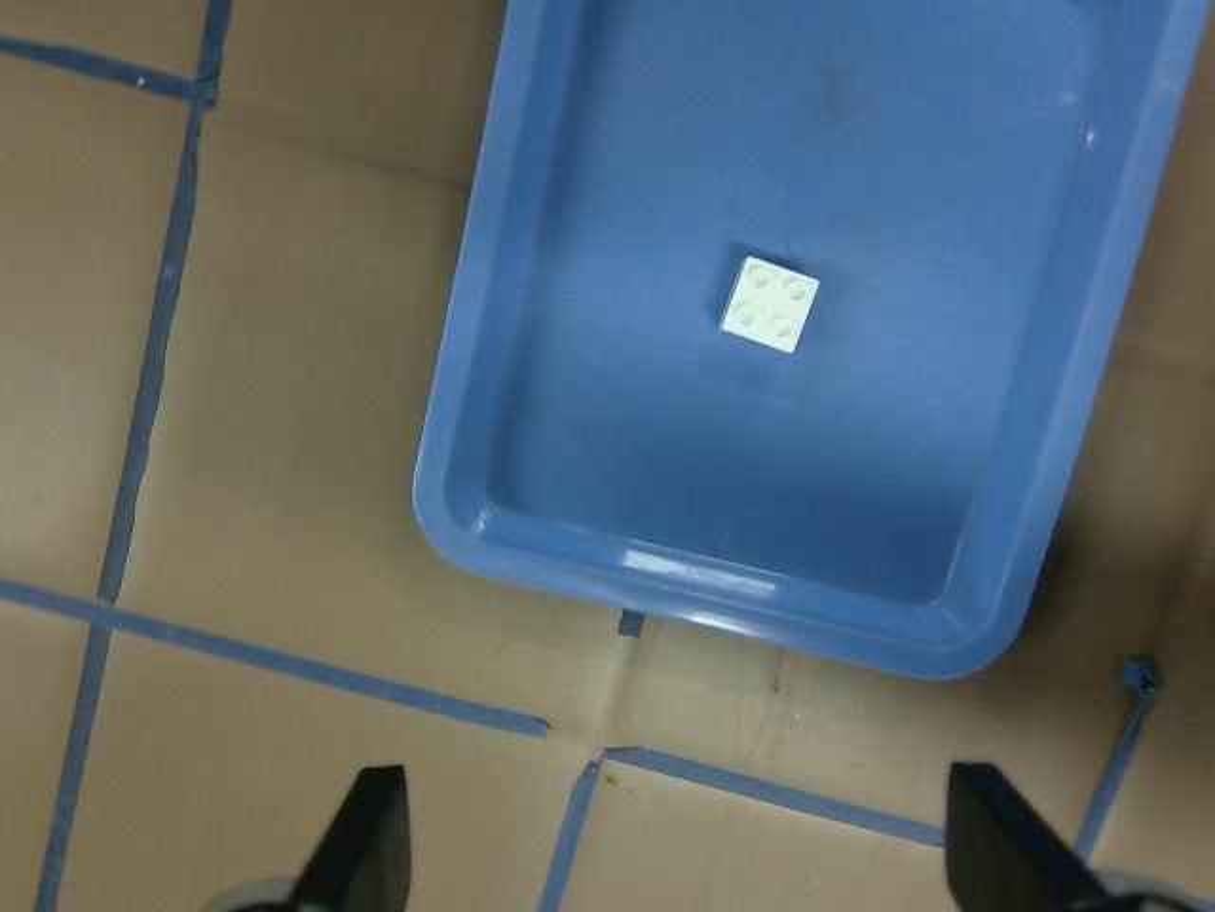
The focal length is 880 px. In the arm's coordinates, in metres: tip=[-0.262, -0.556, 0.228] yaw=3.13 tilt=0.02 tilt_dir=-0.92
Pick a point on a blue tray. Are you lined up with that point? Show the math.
Blue tray: at (952, 160)
Going straight down, the gripper lands at: (650, 532)
Error right in the picture ≈ 0.132 m
Error up in the picture ≈ 0.160 m
Picture right, in the arm's axes = (cos(yaw), sin(yaw)) = (cos(3.13), sin(3.13)) = (-1.000, 0.012)
Picture up, in the arm's axes = (-sin(yaw), cos(yaw)) = (-0.012, -1.000)
Move = error right × picture right + error up × picture up = 0.132 × (-1.000, 0.012) + 0.160 × (-0.012, -1.000) = (-0.134, -0.158) m
Target = tip + move = (-0.262, -0.556) + (-0.134, -0.158) = (-0.396, -0.714) m
Length of the move = √((-0.134)² + (-0.158)²) = 0.207 m
Lined up (within 0.02 m)? 0.207 ≥ 0.02, so no
